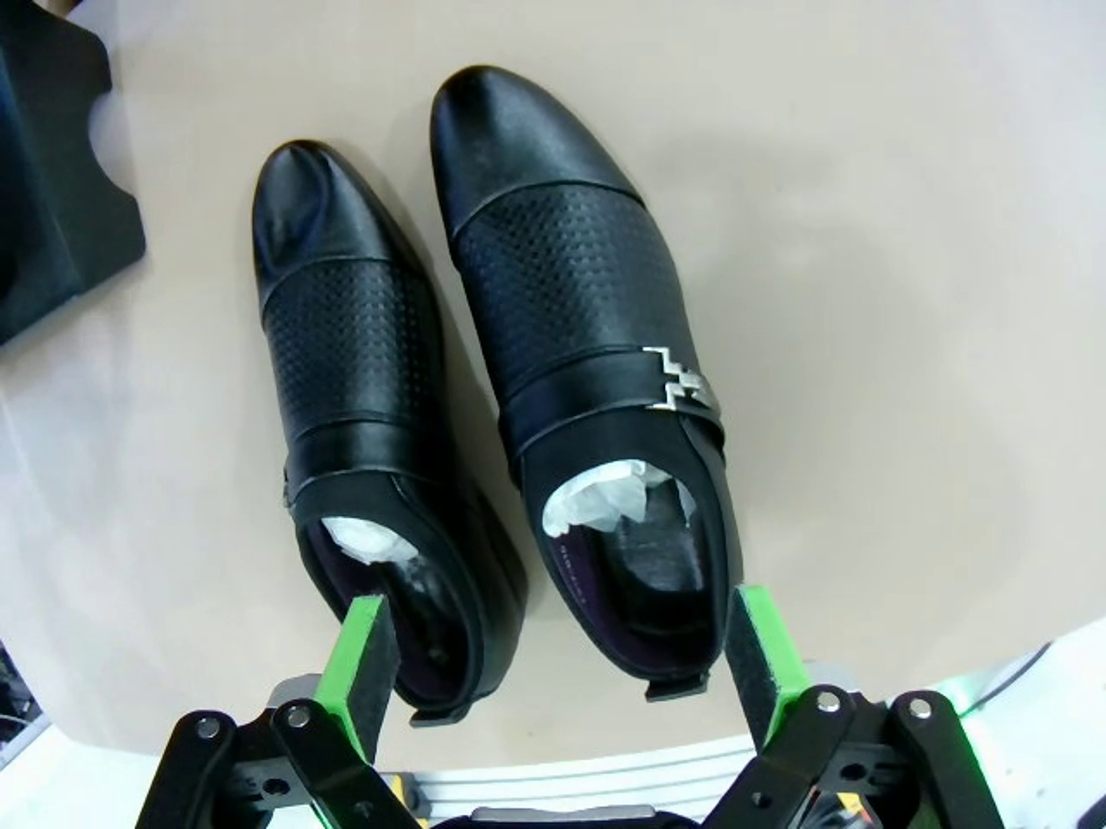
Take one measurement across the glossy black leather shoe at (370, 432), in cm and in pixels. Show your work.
Physical size: about 7.1 cm
Edge pixels: (287, 460), (445, 408)
Size in the image = sqrt((445 - 287)^2 + (460 - 408)^2) = 166 px
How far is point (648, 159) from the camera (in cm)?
26.3
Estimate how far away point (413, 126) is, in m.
0.274
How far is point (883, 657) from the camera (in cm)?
31.7
